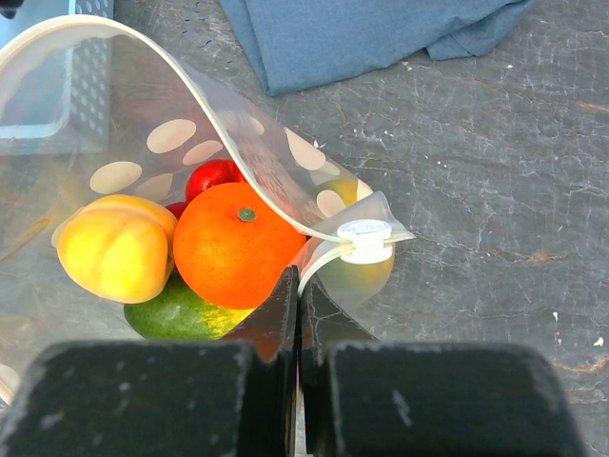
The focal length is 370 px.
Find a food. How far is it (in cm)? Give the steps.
Location: (115, 245)
Opposite edges: (105, 297), (128, 196)
Apparent size = √((128 − 105)² + (297 − 196)²) = 104 px
True size ≈ 5.8 cm
Distance = focal length × true size / apparent size = 370 × 5.8 / 104 = 20.6 cm
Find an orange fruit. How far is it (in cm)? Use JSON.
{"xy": [235, 247], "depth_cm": 19.6}
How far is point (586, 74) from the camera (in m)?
0.386
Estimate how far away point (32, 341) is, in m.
0.342
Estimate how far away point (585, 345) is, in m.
0.351
